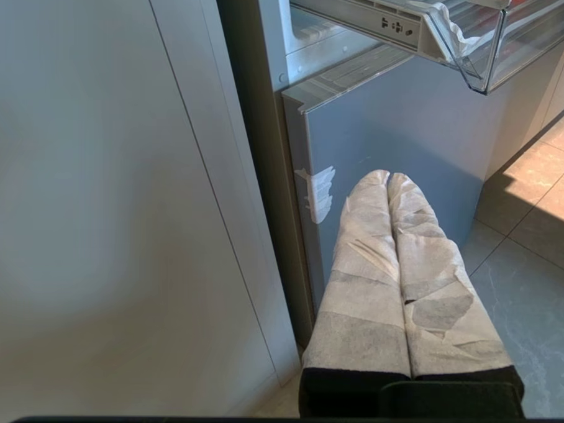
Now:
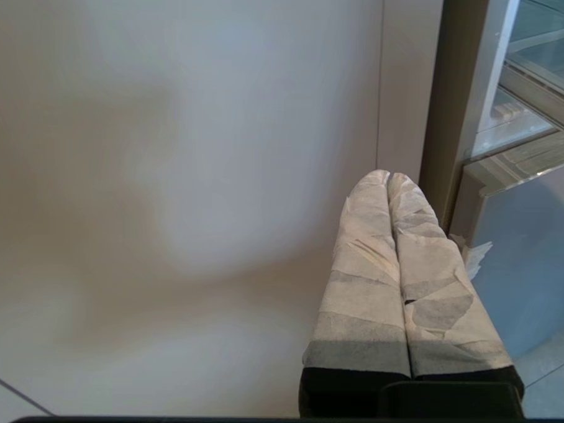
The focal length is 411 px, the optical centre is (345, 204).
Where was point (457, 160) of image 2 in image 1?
[274, 87]
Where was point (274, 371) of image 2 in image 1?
[151, 369]
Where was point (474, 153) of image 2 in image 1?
[291, 78]
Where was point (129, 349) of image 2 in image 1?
out of view
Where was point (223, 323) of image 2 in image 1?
[53, 321]
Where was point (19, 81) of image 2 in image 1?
out of view
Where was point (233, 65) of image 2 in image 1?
out of view
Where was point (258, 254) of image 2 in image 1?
[65, 226]
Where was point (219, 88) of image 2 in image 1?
out of view
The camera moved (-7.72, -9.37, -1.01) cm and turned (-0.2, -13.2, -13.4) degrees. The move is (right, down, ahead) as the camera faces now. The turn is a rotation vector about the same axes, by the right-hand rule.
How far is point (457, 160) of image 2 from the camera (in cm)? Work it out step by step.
In image 1: (274, 87)
Lens distortion: small
Without the rotation = (274, 87) rotated by (0.2, 13.2, 13.4) degrees = (398, 84)
Disparity in y = 84 − 160 = -76 px
Pixels from centre = 84 − 204 = -120 px
Depth = (focal length × move down − pixels from centre × move ahead) / disparity = (411 × (-9.37) − (-120) × (-1.01)) / (-76) = (-3851.07 − 121.2) / (-76) = -3972.27 / (-76) = 52.3 cm
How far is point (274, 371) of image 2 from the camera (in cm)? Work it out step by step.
In image 1: (151, 369)
Lens distortion: small
Without the rotation = (151, 369) rotated by (0.2, 13.2, 13.4) degrees = (228, 319)
Disparity in y = 319 − 371 = -52 px
Pixels from centre = 319 − 204 = 115 px
Depth = (focal length × move down − pixels from centre × move ahead) / disparity = (411 × (-9.37) − 115 × (-1.01)) / (-52) = (-3851.07 − (-116.15)) / (-52) = -3734.92 / (-52) = 71.8 cm
